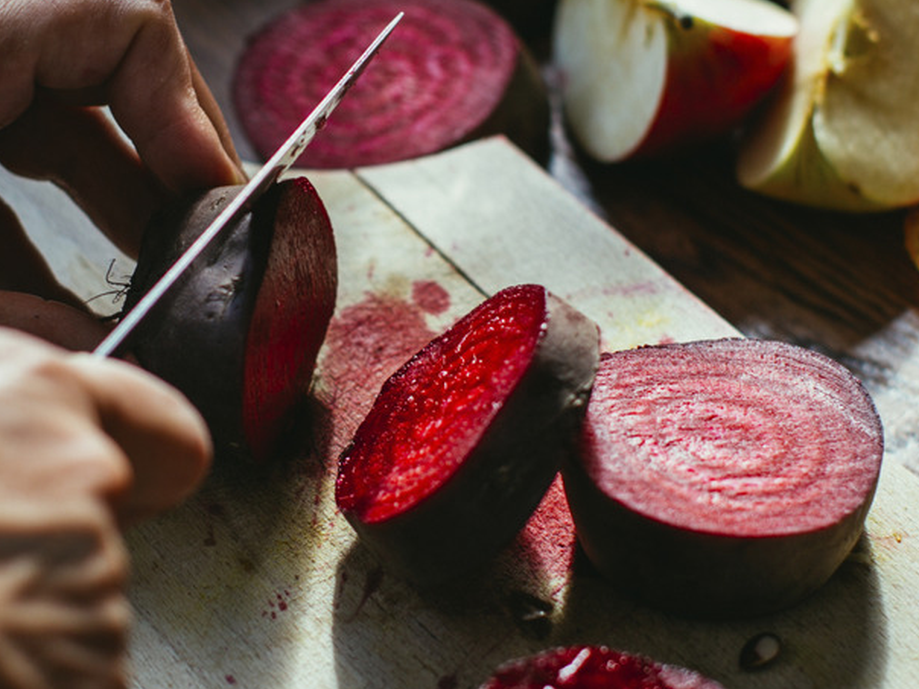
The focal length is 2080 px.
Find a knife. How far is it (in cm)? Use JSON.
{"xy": [247, 193], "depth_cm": 39.2}
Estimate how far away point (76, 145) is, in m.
0.45
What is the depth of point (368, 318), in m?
0.45
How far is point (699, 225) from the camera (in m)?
0.49
